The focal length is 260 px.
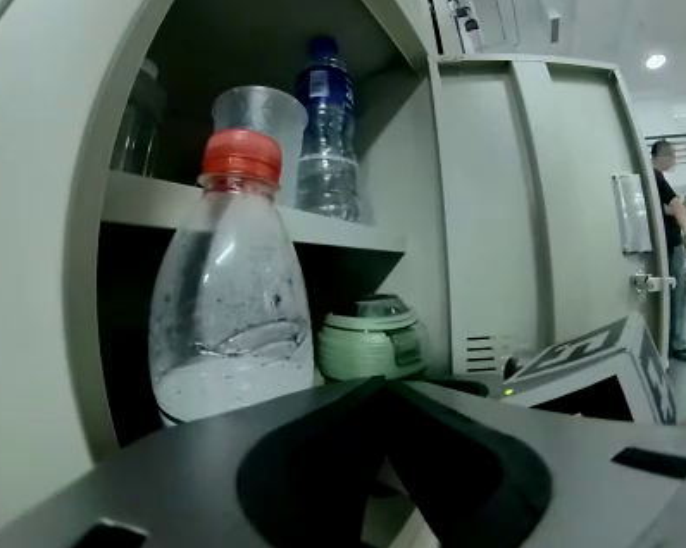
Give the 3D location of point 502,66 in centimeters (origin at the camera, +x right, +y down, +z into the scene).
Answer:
(17.6, -24.0, 20.8)

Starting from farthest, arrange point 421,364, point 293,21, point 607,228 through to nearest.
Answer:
point 293,21 > point 607,228 > point 421,364

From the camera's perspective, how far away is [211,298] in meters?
0.078

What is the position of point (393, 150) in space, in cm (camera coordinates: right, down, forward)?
(5.8, -14.7, 28.4)

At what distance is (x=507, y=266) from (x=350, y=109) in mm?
223

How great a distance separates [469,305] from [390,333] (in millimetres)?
122

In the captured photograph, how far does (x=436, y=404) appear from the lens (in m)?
0.081

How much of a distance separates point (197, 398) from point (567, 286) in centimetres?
28.8

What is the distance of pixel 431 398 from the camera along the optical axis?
0.282 ft

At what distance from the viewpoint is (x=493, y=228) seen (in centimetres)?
22.7

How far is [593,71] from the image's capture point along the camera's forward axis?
0.169 metres

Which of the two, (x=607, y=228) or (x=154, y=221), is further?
(x=607, y=228)

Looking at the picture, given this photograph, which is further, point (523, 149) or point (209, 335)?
point (523, 149)

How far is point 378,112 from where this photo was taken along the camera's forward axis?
296mm

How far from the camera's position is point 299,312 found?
0.316ft

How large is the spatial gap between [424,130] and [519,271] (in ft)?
0.617

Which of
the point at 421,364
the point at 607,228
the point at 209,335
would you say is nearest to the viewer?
the point at 209,335

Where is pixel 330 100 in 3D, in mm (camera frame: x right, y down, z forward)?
(-17, -161, 215)

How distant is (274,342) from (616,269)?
1.063 feet

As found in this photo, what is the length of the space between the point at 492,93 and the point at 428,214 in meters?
0.162

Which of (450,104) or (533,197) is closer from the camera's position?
(533,197)

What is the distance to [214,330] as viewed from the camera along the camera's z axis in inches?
3.03

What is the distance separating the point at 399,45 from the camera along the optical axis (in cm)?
21.2
